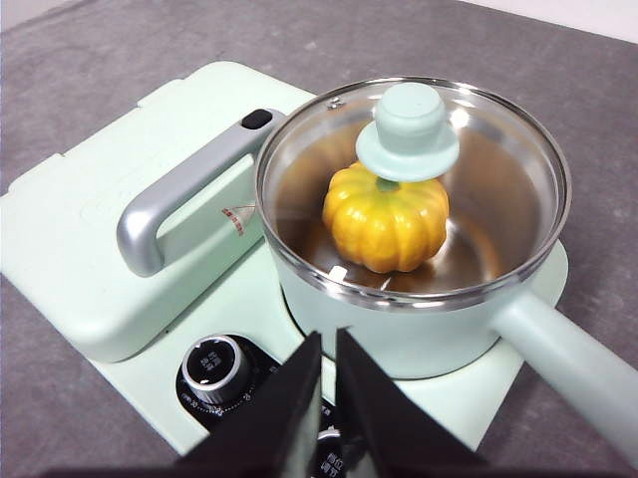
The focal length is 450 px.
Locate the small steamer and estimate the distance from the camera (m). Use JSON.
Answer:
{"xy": [418, 319], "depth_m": 0.198}

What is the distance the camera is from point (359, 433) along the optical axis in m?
0.083

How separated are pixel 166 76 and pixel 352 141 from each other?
393 millimetres

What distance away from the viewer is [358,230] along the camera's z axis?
0.273 meters

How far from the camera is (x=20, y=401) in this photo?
32.3cm

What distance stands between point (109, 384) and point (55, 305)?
8.9cm

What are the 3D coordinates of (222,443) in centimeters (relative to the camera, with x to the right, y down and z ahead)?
(-1.7, 3.3, 7.2)

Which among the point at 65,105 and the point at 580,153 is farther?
the point at 65,105

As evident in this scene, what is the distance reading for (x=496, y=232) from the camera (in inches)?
10.73

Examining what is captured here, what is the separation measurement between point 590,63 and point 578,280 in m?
0.319

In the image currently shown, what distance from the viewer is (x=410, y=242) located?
27.1 cm

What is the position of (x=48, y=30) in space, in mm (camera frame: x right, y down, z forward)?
(-428, -319, 690)

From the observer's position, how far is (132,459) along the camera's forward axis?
29.3 cm

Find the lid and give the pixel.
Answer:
(414,189)

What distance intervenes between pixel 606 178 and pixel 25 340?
51.5 cm

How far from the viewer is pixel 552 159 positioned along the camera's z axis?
0.748 ft

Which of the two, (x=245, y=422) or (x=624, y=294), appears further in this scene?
(x=624, y=294)

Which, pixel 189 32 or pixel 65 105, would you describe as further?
pixel 189 32

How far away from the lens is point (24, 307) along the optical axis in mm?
374
